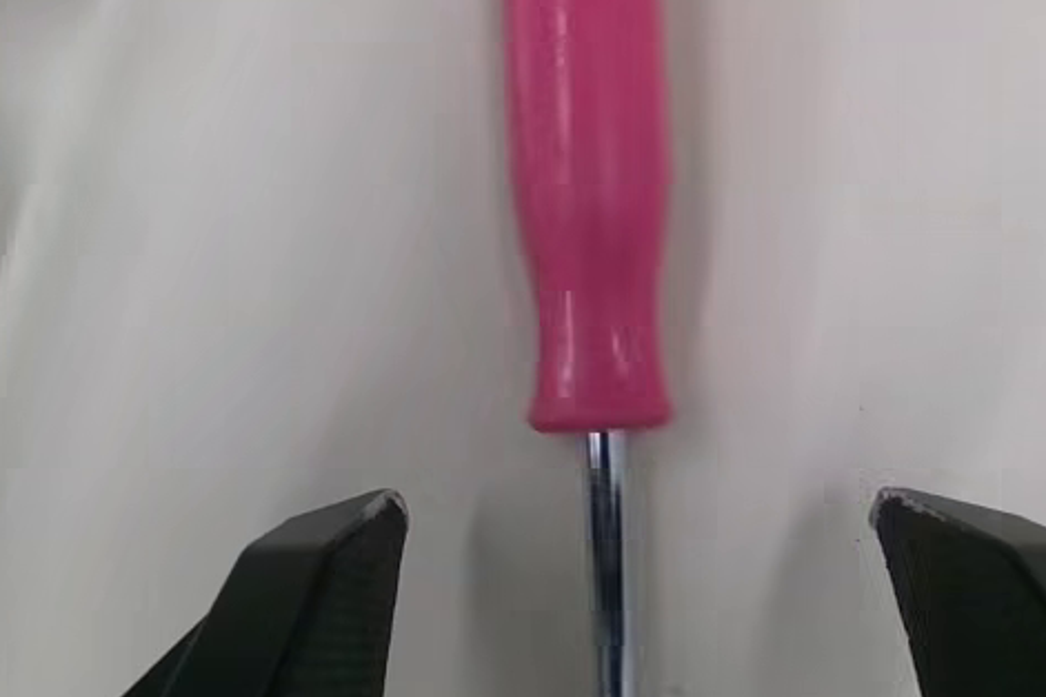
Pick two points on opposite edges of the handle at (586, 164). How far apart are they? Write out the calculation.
Actual size ≈ 1.9 cm
Opposite edges: (511, 168), (666, 160)
Size in pixels = √((666 − 511)² + (168 − 160)²) = 155 px
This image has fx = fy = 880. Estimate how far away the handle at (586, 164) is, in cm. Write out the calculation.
Depth = focal length × actual size ÷ size in pixels = 880 × 1.9 ÷ 155 = 10.8 cm
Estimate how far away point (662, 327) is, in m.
0.113
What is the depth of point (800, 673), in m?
0.110
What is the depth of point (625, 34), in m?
0.104
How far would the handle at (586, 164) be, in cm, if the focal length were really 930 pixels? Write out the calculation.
Depth = focal length × actual size ÷ size in pixels = 930 × 1.9 ÷ 155 = 11.4 cm
